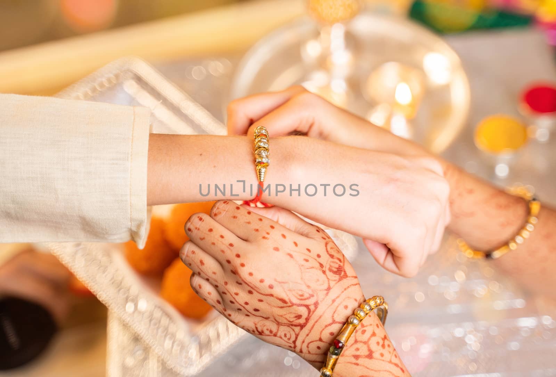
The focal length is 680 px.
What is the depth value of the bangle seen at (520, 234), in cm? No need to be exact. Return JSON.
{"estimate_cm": 49}
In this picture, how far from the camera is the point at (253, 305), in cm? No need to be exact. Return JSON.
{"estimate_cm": 40}
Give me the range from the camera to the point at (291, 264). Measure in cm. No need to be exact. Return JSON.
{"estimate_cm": 40}
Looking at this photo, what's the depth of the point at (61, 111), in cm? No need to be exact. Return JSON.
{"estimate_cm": 39}
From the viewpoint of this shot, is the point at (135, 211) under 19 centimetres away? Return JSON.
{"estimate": false}
